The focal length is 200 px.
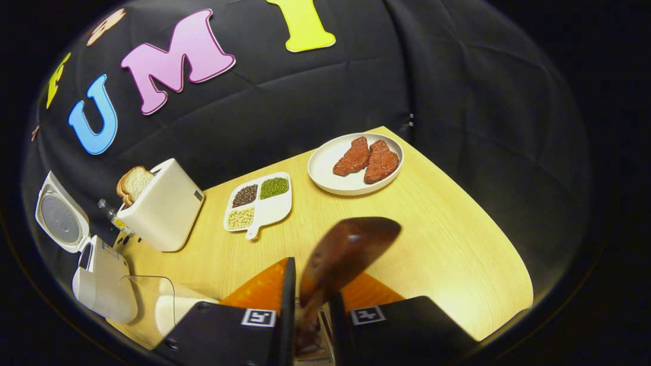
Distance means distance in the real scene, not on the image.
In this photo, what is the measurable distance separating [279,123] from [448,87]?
0.600 meters

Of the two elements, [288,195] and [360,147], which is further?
[360,147]

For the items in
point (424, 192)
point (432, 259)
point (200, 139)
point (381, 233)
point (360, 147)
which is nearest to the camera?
point (381, 233)

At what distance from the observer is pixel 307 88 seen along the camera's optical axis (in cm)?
50.1

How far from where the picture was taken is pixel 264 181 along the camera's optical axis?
42.7cm

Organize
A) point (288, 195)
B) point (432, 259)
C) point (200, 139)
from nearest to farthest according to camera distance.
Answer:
point (432, 259) < point (288, 195) < point (200, 139)

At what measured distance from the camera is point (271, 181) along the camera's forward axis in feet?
1.376

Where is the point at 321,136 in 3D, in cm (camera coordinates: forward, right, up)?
(61.7, -1.1, 17.7)

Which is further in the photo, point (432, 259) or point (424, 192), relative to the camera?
point (424, 192)

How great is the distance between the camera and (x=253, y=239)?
1.017ft

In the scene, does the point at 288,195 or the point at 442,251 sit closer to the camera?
the point at 442,251

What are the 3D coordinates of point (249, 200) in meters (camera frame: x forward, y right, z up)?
(0.390, -0.165, -0.045)

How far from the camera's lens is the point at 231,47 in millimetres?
344

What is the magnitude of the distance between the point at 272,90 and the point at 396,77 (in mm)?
449

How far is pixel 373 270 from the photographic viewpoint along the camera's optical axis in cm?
21.9

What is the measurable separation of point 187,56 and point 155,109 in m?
0.211

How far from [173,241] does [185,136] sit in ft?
1.193

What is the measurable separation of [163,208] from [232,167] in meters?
0.310

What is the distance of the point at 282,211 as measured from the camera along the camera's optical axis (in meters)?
0.336

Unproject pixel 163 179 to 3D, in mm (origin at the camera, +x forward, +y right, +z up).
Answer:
(315, -366, 4)

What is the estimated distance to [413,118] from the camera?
0.684 metres

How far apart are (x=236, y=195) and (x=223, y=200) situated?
0.047 metres

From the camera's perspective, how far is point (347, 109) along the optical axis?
1.931 ft
